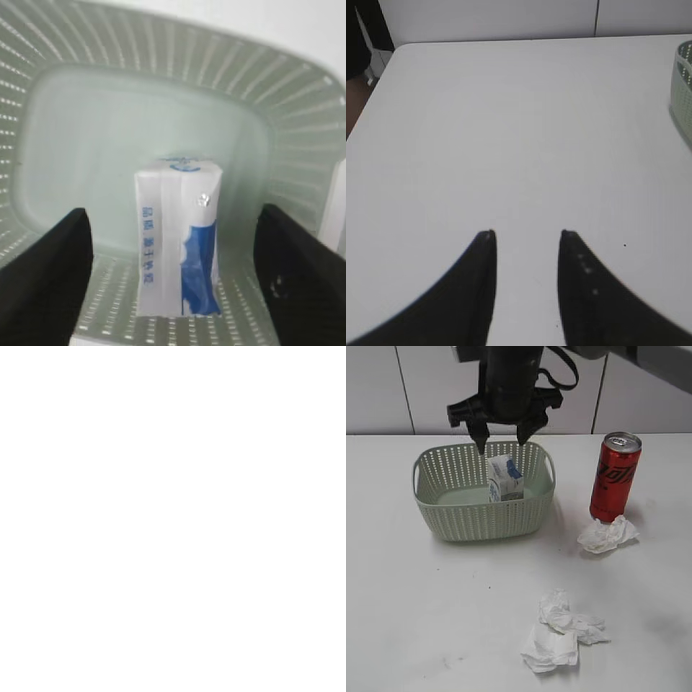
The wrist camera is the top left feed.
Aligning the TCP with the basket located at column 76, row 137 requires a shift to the left.
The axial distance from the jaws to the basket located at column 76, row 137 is 13.5 centimetres.
